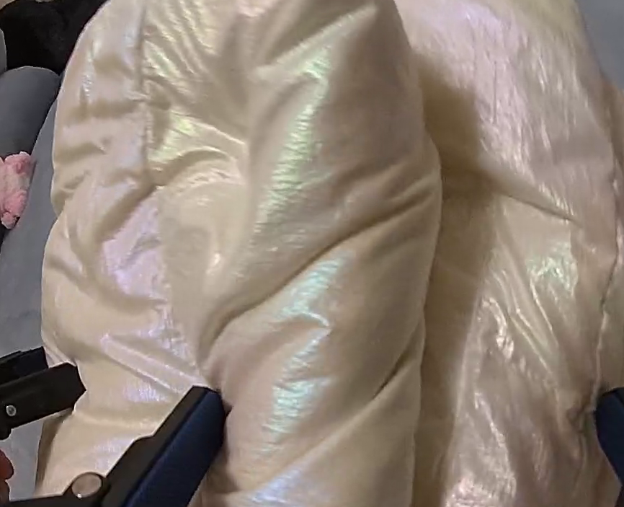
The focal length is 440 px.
Q1. Check if the surface at <487, 193> is closer to camera than the surface at <329, 461>. Write 1 for yes and 0 for no.
A1. 0

Q2. What's the 3D distance the surface at <50, 182> to the surface at <63, 278> in inches?
A2. 25.8

Q3. distance from the surface at <329, 461> to the surface at <185, 468> in inches?
A3. 1.3

Q4. What is the distance between the camera and the surface at <464, 336> in inches?
A4. 4.1

Q5. The surface at <50, 182> or the surface at <63, 278>: which one is nearer the camera?
A5. surface at <63, 278>

Q6. What depth would a depth sensor at the camera report for the surface at <185, 468> in inches?
A6. 3.6

Q7. How far back from the lens is the surface at <457, 359> in inches?
A7. 4.0

